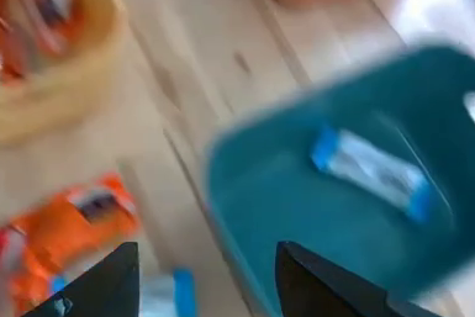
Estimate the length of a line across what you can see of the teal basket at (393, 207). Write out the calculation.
Physical size ≈ 14.0 cm
Endpoints: (334, 86), (432, 286)
Apparent size = √((432 − 334)² + (286 − 86)²) = 223 px
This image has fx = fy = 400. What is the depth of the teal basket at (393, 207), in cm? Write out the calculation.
Distance = focal length × physical size / apparent size = 400 × 14.0 / 223 = 25.1 cm
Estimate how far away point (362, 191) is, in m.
0.30
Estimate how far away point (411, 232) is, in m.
0.30
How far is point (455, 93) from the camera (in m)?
0.27
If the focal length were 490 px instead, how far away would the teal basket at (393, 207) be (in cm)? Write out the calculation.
Distance = focal length × physical size / apparent size = 490 × 14.0 / 223 = 30.8 cm
